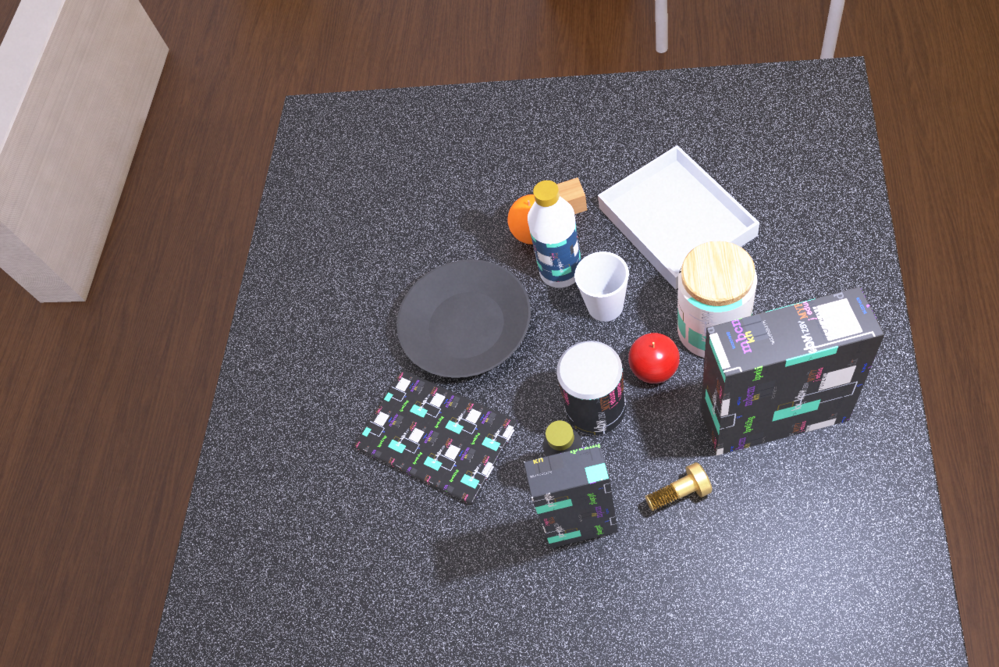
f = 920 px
Input: farther from camera: point (697, 324) or the tray near (675, 212)?
Output: The tray near (675, 212)
Input: the book near (437, 436) further than 0.7 m from cam
(Y/N)
Output: Y
Input: Please report the distance between the lens and the block near (573, 194).
Output: 1.25 m
Input: The cup near (602, 281) to the book near (437, 436), how far?
Output: 0.29 m
